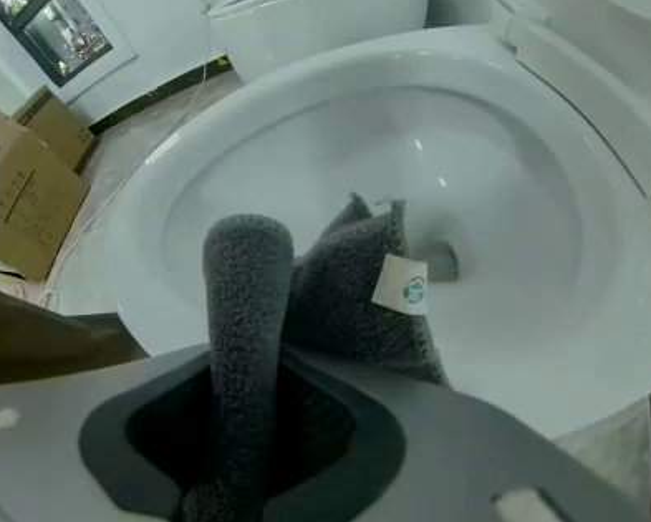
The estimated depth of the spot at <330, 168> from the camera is 12 inches.
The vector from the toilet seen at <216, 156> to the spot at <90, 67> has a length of 70 inches.
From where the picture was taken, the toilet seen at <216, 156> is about 10 inches away.
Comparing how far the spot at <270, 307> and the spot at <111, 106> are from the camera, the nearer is the spot at <270, 307>.
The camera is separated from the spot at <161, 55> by 37 inches.
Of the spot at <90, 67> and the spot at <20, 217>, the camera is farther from the spot at <90, 67>.
